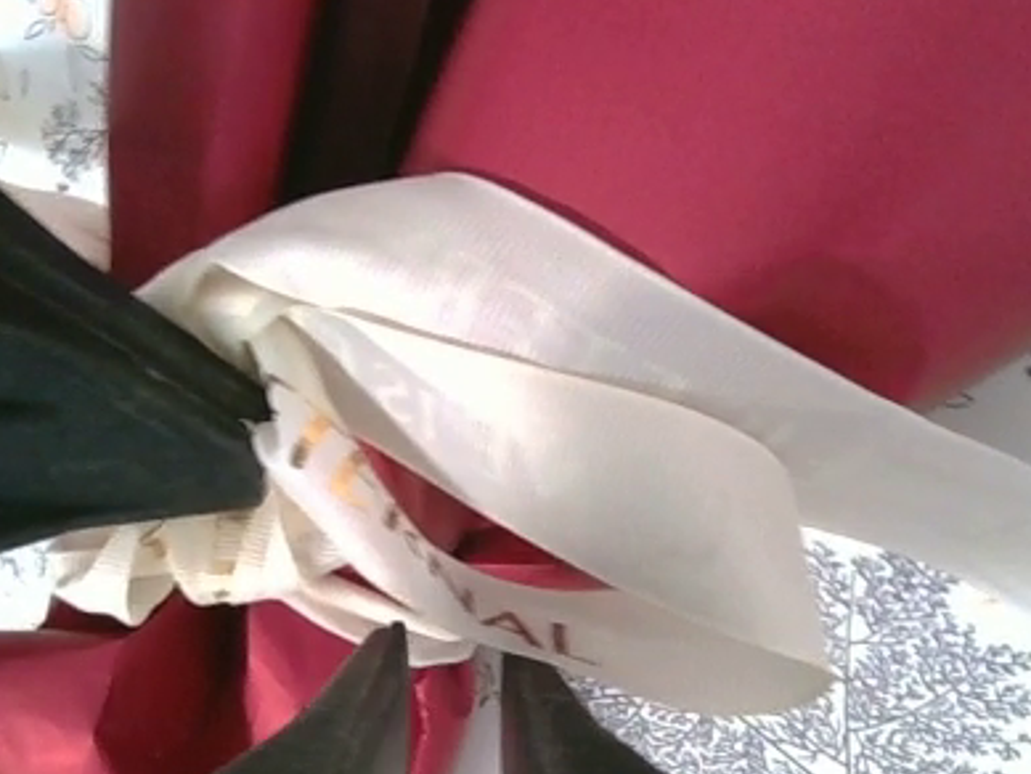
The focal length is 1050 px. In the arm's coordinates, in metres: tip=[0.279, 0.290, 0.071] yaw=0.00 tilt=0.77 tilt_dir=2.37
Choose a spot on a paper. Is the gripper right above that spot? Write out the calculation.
Paper: at (883, 104)
Spot straight below the gripper: (634, 538)
Offset right in the picture ~ 0.051 m
Offset up in the picture ~ 0.073 m
Picture right, in the arm's axes = (cos(yaw), sin(yaw)) = (cos(0.00), sin(0.00)) = (1.000, 0.000)
Picture up, in the arm's axes = (-sin(yaw), cos(yaw)) = (0.000, 1.000)
Move = offset right * picture right + offset up * picture up = 0.051 * (1.000, 0.000) + 0.073 * (0.000, 1.000) = (0.051, 0.073) m
New position = tip + move = (0.279, 0.290) + (0.051, 0.073) = (0.330, 0.363) m
Length of the move = sqrt(0.051**2 + 0.073**2) = 0.089 m
Lined up (within 0.02 m)? 0.089 >= 0.02, so no
